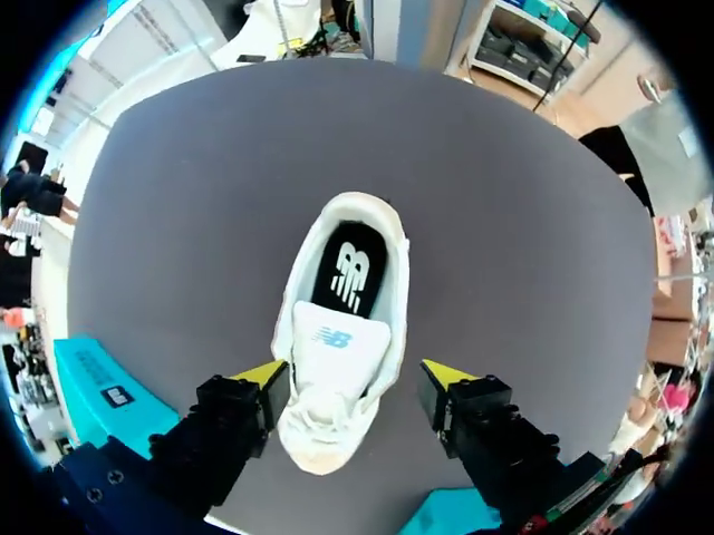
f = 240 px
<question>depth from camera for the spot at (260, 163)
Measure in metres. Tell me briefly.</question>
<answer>About 0.271 meters.</answer>
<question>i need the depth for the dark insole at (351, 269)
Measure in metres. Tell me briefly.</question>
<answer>I'd say 0.210 meters.</answer>
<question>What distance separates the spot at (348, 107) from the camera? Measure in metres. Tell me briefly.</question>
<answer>The depth is 0.271 meters.</answer>
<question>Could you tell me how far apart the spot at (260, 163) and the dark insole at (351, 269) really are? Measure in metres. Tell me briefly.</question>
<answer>I'd say 0.197 meters.</answer>
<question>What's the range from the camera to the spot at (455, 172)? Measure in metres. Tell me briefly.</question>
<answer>It's 0.258 meters away.</answer>
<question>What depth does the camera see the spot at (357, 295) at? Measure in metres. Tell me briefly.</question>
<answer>Somewhere near 0.210 meters.</answer>
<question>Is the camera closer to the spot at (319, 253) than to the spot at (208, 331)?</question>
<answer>Yes.</answer>
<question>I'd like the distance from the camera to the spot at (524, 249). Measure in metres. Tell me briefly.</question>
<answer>About 0.246 meters from the camera.</answer>
